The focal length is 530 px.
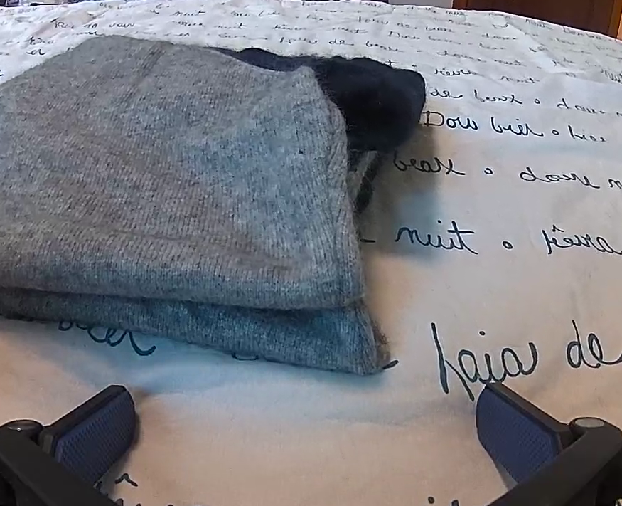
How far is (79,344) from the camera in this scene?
155 millimetres

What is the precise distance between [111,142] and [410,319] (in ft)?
0.456

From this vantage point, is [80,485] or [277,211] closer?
[80,485]

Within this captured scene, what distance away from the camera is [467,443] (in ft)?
0.424

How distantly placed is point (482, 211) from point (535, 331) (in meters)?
0.080

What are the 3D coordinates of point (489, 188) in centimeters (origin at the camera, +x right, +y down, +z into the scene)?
(8.8, -3.2, 25.3)

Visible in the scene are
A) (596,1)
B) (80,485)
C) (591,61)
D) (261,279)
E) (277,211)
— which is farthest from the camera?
(596,1)

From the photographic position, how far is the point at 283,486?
0.118 metres

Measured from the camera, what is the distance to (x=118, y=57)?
0.861 ft

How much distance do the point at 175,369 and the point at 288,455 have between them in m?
0.044

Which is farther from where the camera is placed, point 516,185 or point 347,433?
point 516,185

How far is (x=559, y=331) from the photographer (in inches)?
6.58

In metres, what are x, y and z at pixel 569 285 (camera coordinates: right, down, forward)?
(0.100, 0.012, 0.189)

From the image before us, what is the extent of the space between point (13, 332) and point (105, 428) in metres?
0.071

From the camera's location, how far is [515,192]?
0.823 feet

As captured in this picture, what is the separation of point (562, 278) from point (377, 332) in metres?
0.085

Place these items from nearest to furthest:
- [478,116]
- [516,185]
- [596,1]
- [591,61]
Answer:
1. [516,185]
2. [478,116]
3. [591,61]
4. [596,1]

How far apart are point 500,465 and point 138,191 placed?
0.147 meters

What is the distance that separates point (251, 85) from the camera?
23.0cm

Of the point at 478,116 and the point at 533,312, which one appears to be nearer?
the point at 533,312

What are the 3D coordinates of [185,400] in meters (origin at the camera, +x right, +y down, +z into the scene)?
(-0.034, 0.040, 0.139)

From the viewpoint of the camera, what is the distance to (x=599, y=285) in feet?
0.624

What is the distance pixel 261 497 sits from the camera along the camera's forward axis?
4.52 inches
